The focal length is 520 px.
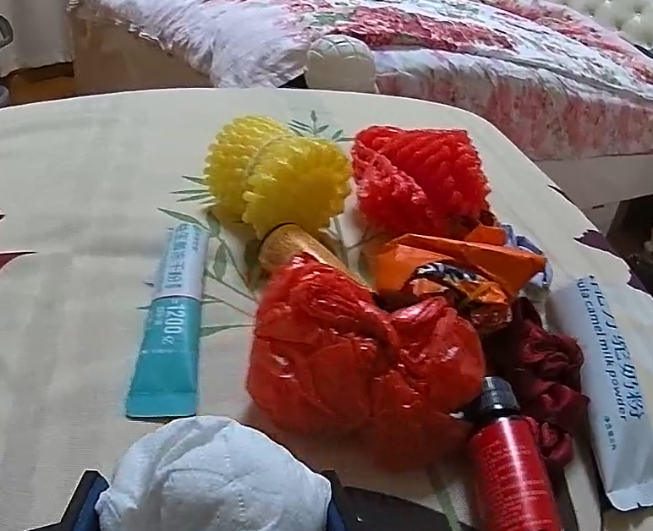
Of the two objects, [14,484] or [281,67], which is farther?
[281,67]

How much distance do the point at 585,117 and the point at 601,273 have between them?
0.98m

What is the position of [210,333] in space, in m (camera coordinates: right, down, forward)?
(-0.043, 0.025, 0.189)

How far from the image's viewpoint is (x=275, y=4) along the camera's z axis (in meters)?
0.79

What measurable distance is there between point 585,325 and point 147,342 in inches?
6.61

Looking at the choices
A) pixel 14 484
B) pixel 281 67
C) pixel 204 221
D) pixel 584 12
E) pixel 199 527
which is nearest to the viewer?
pixel 199 527

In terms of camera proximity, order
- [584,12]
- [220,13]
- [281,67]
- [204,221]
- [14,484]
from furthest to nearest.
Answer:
[584,12] → [220,13] → [281,67] → [204,221] → [14,484]

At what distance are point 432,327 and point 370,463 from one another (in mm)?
46

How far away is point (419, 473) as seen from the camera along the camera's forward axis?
0.16 meters

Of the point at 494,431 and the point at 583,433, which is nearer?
the point at 494,431

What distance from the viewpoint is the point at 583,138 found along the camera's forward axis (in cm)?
112.1

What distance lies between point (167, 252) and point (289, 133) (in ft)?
0.27

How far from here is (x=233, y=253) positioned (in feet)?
0.76

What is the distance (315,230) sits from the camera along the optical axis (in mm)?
241

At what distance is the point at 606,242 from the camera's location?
32.8 cm

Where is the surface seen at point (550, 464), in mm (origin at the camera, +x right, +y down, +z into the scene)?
(78, 62, 155)

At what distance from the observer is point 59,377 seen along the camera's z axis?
0.16 metres

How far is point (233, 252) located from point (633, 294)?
0.24 metres

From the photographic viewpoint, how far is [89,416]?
0.15 m

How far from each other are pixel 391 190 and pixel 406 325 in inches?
3.61

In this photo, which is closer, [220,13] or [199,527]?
[199,527]

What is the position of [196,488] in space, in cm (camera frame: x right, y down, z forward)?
(-2.3, 4.1, 8.7)

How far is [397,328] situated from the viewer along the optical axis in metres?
0.15
